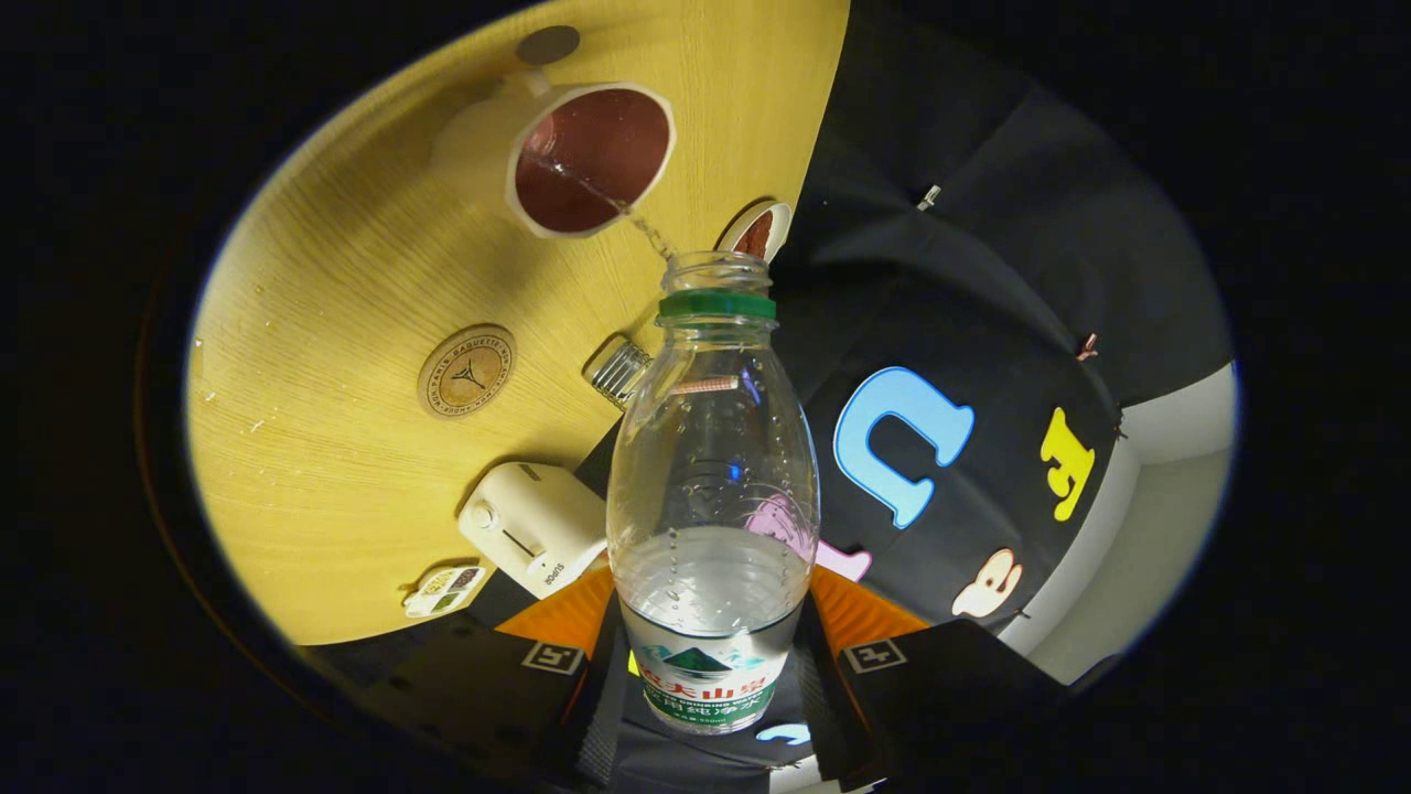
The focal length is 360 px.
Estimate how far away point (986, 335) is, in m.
0.707
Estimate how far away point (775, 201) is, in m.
0.507
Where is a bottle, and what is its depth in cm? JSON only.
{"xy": [711, 485], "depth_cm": 8.7}
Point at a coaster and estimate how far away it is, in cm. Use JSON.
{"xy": [469, 371], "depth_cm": 24.3}
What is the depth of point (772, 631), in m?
0.088
